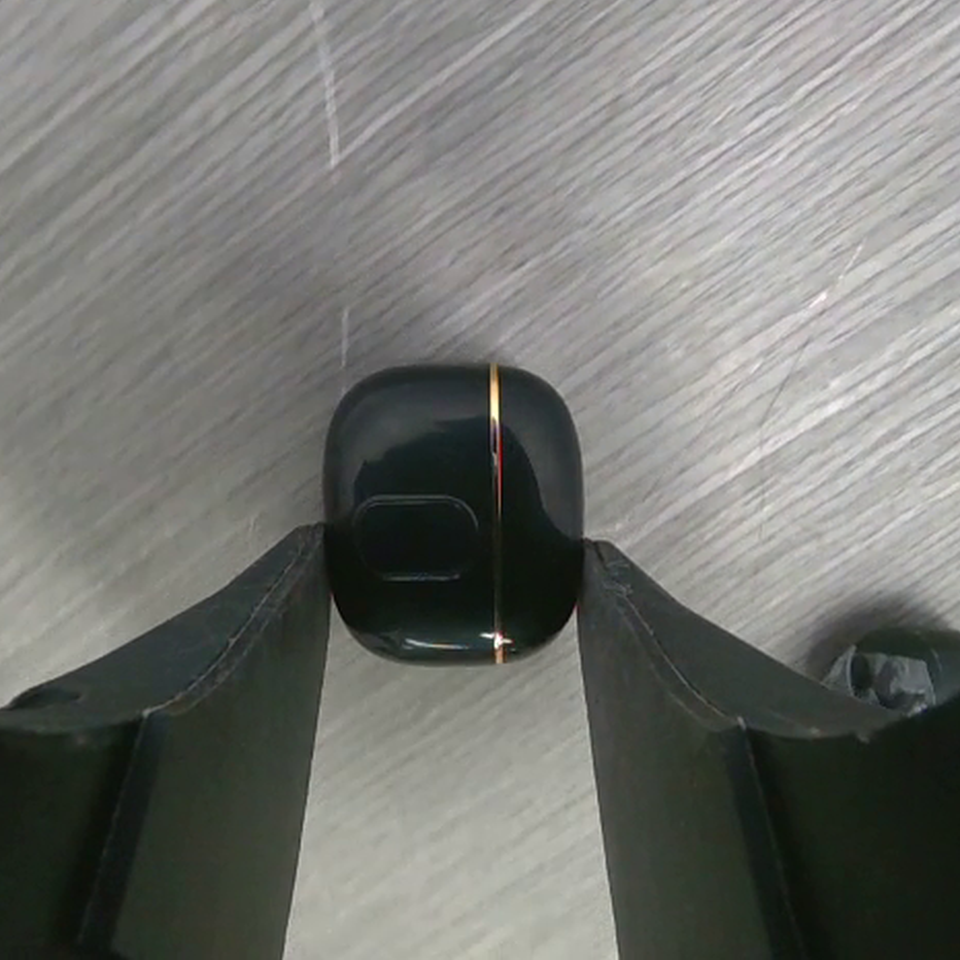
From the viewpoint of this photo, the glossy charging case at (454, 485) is 13 centimeters away.
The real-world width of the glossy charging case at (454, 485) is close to 4 centimeters.
